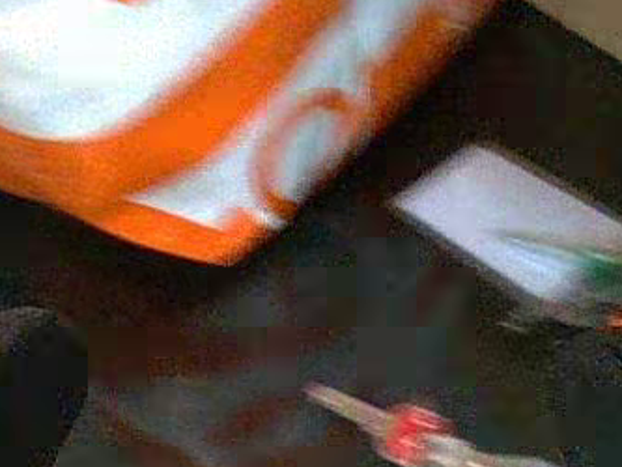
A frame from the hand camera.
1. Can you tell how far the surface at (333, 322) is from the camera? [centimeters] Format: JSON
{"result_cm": 30.9}
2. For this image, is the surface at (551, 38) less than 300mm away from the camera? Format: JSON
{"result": false}
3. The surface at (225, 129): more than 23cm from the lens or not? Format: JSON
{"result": true}
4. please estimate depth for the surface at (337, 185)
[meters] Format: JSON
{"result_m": 0.358}
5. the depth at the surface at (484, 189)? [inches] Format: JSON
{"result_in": 13.6}
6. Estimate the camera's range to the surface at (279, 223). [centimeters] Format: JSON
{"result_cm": 34.8}
